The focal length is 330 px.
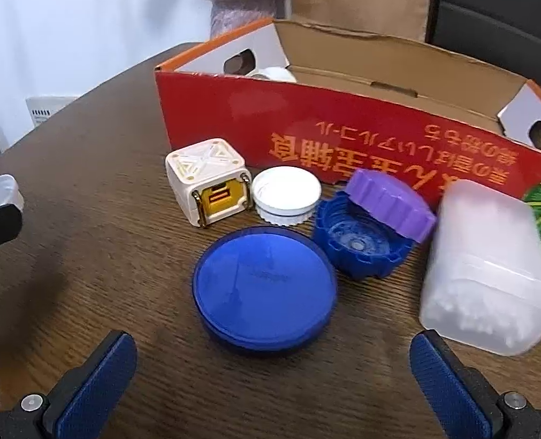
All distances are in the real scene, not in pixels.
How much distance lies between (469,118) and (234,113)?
0.279m

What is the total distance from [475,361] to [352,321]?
67mm

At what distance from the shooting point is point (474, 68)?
29.3cm

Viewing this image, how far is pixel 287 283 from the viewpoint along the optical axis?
0.144m

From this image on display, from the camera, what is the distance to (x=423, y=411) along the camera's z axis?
11.1 centimetres

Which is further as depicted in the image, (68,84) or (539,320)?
(68,84)

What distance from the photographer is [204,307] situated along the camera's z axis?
13.5cm

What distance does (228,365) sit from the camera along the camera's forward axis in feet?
0.428

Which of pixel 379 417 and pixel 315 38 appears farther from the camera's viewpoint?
pixel 315 38

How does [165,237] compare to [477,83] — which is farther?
[477,83]

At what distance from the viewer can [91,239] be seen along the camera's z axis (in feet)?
0.602

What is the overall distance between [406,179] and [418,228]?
4.7 cm

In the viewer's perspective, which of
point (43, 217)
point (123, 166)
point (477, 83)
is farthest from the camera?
point (477, 83)

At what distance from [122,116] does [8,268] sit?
0.660 ft

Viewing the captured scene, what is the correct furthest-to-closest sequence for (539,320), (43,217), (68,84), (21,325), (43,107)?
(43,107)
(68,84)
(43,217)
(21,325)
(539,320)

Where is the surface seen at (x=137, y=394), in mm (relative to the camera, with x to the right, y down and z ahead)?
(-57, 74, 118)

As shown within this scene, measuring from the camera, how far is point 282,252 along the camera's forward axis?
15.7cm

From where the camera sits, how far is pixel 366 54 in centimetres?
34.0

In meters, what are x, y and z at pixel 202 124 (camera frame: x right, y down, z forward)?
(-0.048, -0.066, 0.219)

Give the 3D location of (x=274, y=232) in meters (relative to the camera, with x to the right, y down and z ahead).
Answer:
(0.002, 0.007, 0.164)

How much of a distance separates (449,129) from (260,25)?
0.263 metres

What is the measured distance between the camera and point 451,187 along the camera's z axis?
0.543 ft
